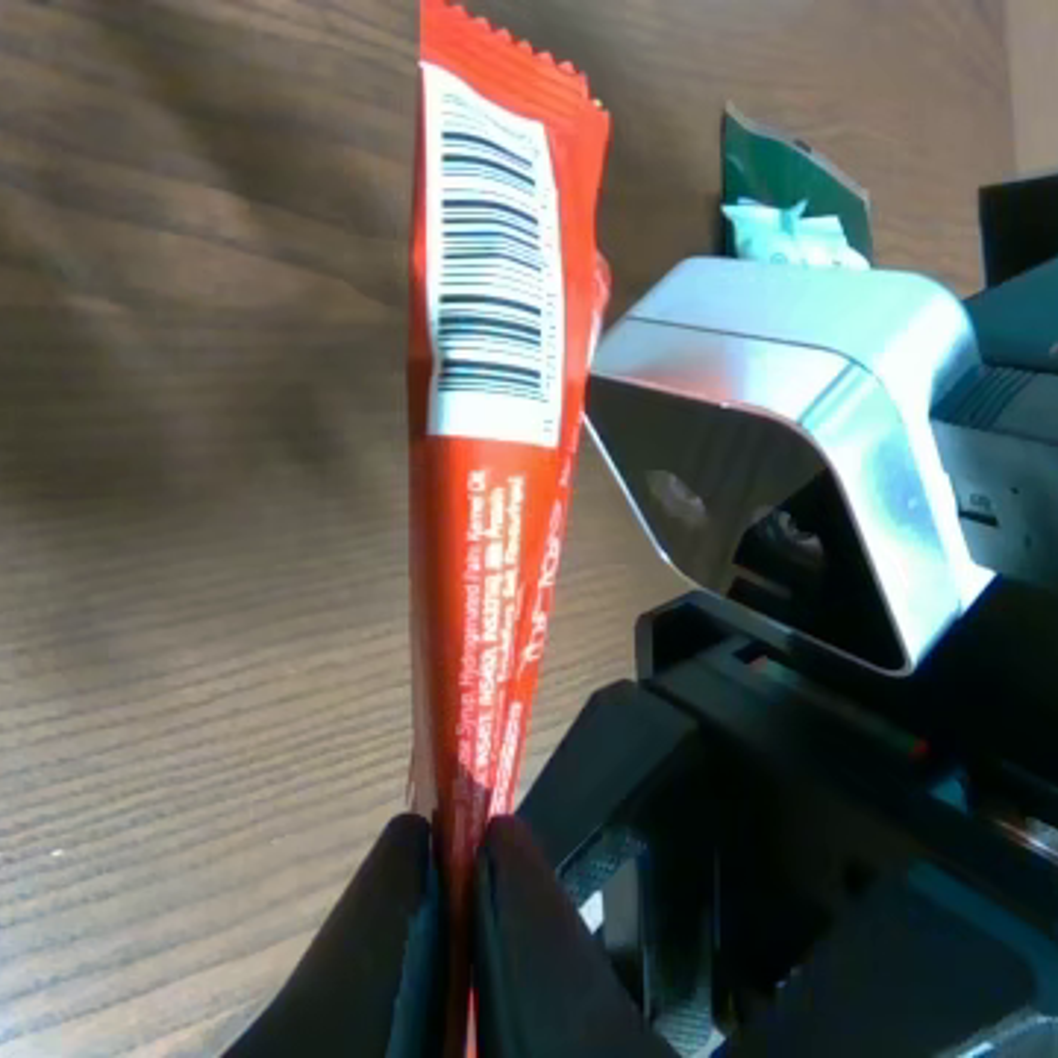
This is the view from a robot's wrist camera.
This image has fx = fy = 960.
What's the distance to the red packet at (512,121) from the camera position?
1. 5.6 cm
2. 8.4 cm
2.
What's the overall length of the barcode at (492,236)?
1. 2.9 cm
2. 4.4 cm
1.
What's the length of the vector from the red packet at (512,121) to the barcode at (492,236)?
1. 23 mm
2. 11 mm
2.
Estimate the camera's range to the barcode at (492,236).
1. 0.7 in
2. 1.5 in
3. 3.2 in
3.
